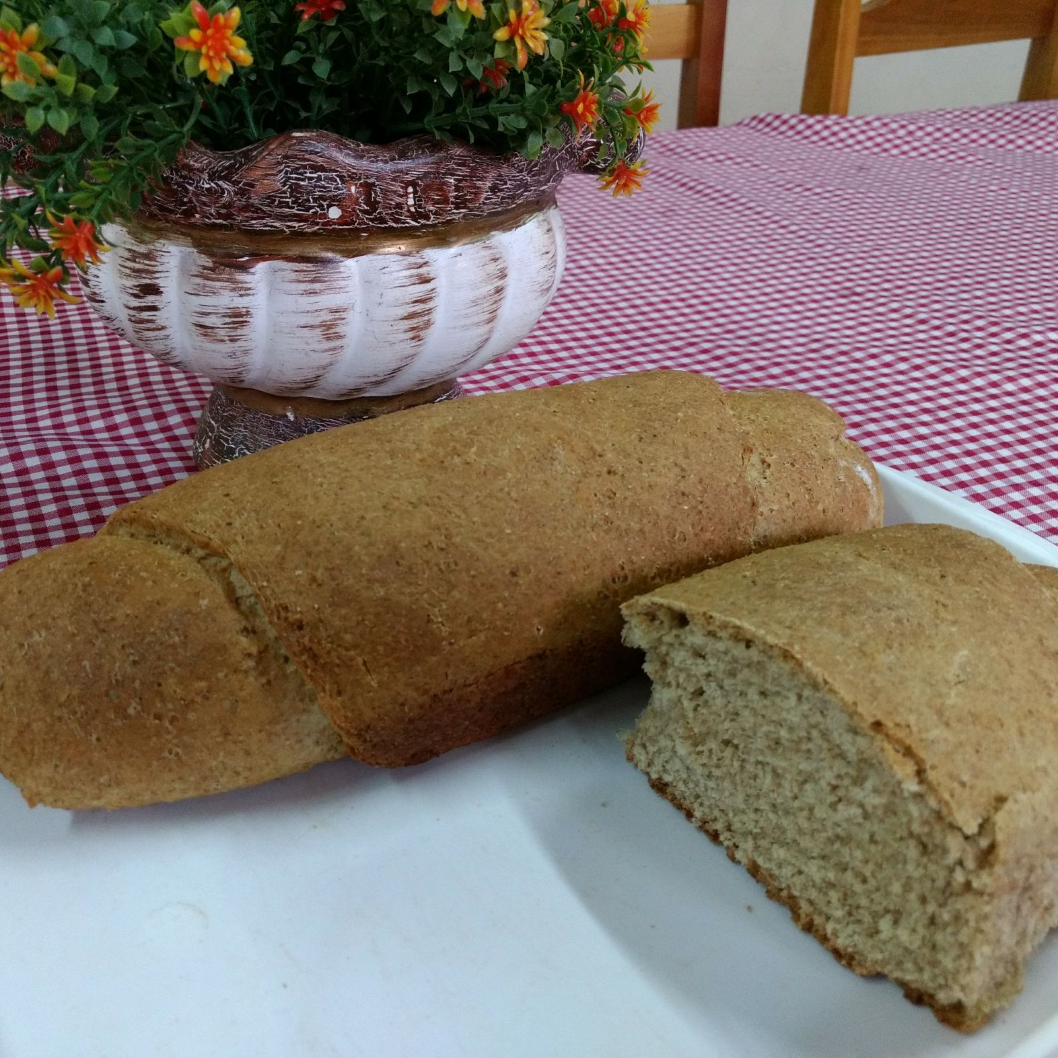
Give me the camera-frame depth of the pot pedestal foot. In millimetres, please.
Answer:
625 mm.
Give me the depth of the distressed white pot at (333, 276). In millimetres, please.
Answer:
551 mm.
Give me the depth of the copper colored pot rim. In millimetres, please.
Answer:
533 mm.
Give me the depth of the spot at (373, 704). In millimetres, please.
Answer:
500 mm.
